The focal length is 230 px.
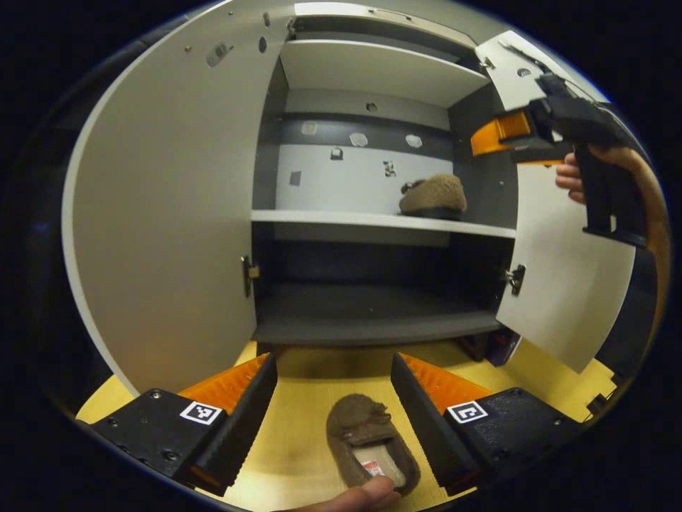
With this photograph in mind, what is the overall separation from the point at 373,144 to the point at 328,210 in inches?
9.18

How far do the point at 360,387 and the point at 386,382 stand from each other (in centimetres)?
4.9

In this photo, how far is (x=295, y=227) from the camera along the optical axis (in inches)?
20.48

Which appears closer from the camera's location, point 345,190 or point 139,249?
point 139,249

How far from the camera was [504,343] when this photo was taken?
0.348 m

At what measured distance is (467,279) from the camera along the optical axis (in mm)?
483

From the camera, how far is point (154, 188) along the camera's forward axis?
100 millimetres

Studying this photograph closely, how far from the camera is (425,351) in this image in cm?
44.1

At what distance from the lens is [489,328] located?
0.333m

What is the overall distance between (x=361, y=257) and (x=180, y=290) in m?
0.451

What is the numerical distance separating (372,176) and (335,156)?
0.109 m

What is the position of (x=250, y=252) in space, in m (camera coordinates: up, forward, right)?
(0.006, 0.297, -0.125)

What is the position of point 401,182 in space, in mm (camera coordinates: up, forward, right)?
(218, 551, 158)

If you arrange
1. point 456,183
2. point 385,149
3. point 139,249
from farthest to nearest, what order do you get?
point 385,149 → point 456,183 → point 139,249

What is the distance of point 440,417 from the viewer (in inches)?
2.53

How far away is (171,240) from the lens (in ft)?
0.416

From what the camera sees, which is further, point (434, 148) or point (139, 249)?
point (434, 148)

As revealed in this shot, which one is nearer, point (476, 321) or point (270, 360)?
point (270, 360)

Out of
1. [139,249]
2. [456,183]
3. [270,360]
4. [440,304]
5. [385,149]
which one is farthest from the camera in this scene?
[385,149]

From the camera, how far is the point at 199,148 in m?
0.141

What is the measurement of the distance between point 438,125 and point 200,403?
754mm

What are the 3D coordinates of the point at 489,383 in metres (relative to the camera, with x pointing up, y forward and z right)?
(-0.284, 0.309, 0.298)

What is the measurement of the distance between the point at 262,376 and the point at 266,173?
423mm
